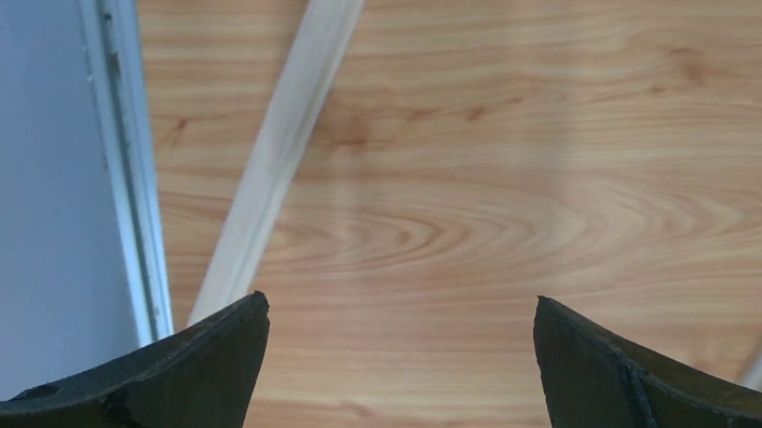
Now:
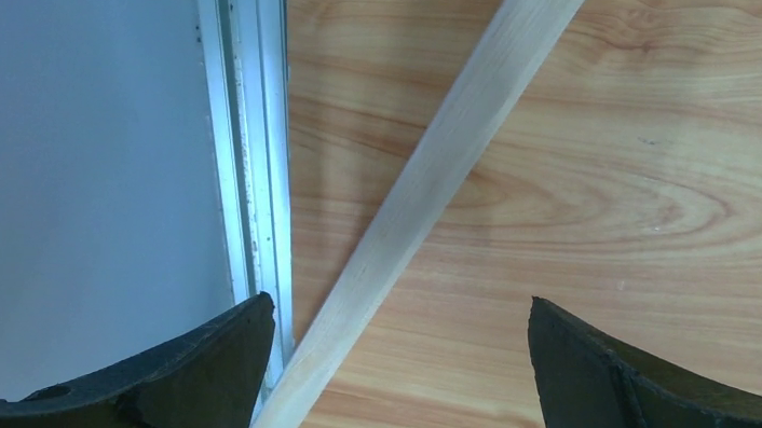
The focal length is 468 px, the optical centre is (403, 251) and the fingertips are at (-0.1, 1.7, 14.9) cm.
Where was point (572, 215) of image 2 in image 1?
[345, 245]
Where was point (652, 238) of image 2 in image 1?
[397, 254]
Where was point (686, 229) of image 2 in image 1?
[416, 245]
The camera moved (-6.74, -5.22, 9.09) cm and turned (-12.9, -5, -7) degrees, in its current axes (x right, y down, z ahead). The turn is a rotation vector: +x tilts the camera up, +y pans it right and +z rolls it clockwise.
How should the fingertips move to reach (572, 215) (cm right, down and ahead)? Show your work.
Match in image 1: (345, 245)
Lens distortion: small
With the camera's turn undone = (345, 245) rotated by (12.9, 5, 7) degrees = (393, 133)
Shift in x = 393 - 572 = -179 px
Pixels from centre = 393 - 403 = -10 px
Depth = (focal length · move right - pixels from centre · move ahead) / shift = (468 · (-6.74) - (-10) · 9.09) / (-179) = (-3154.32 - (-90.9)) / (-179) = -3063.42 / (-179) = 17.1 cm
Right of the camera = (x - centre x) · depth / focal length = (572 - 403) · 17.1 / 468 = 6.2 cm
Down from the camera = (y - centre y) · depth / focal length = (215 - 251) · 17.1 / 468 = -1.3 cm
Offset = (right, down, depth) - fingertips = (6.2, -1.3, 17.1) - (-0.1, 1.7, 14.9) = (6.3, -3.0, 2.2) cm
Between the fingers? no
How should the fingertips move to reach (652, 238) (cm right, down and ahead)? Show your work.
Match in image 1: (397, 254)
Lens distortion: small
With the camera's turn undone = (397, 254) rotated by (12.9, 5, 7) degrees = (445, 149)
Shift in x = 445 - 652 = -207 px
Pixels from centre = 445 - 403 = 42 px
Depth = (focal length · move right - pixels from centre · move ahead) / shift = (468 · (-6.74) - 42 · 9.09) / (-207) = (-3154.32 - 381.78) / (-207) = -3536.1 / (-207) = 17.1 cm
Right of the camera = (x - centre x) · depth / focal length = (652 - 403) · 17.1 / 468 = 9.1 cm
Down from the camera = (y - centre y) · depth / focal length = (238 - 251) · 17.1 / 468 = -0.5 cm
Offset = (right, down, depth) - fingertips = (9.1, -0.5, 17.1) - (-0.1, 1.7, 14.9) = (9.2, -2.2, 2.2) cm
Between the fingers? no
